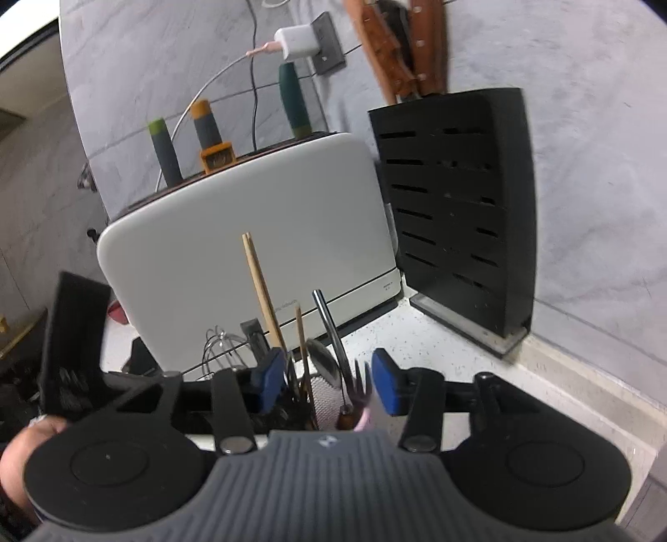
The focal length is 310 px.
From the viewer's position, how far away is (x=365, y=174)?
396 millimetres

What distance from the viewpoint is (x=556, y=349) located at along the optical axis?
26.1 centimetres

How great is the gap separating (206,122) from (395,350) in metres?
0.386

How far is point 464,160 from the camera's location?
223 millimetres

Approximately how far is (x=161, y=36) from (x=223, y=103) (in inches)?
6.77

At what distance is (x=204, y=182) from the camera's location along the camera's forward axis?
0.319 m

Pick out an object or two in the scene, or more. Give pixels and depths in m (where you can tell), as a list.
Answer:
- chopsticks [263, 292]
- white appliance [208, 257]: 0.344 m
- charger [300, 42]: 0.362 m
- black slotted knife block [459, 209]: 0.255 m
- holder [325, 396]

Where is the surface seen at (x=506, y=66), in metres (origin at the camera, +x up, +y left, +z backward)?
(0.177, -0.146, -0.180)

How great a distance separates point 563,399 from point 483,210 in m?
0.220

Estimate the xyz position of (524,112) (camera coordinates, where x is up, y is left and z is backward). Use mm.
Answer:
(136, -157, -188)

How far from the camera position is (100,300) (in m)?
0.130

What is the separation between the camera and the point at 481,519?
0.034 metres

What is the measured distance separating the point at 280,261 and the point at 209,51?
365 millimetres

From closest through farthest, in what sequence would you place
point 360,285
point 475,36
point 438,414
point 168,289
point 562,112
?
point 438,414 < point 562,112 < point 475,36 < point 168,289 < point 360,285

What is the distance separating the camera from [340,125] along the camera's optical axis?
46.3 centimetres

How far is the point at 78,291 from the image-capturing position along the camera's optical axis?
12.1 cm

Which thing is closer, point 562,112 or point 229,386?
point 229,386

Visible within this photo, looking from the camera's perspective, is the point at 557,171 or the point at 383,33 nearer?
the point at 557,171
